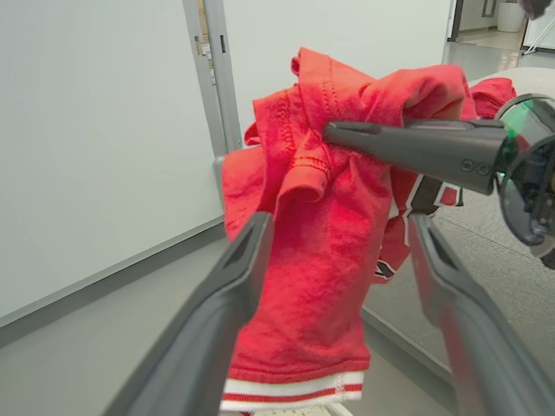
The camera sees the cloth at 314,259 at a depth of 17.0 centimetres.
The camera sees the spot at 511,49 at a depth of 339.6 centimetres.
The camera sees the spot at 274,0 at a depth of 78.8 centimetres.
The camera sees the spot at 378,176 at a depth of 16.1 centimetres.
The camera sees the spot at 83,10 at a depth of 59.7 centimetres.
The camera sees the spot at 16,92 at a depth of 59.0 centimetres.
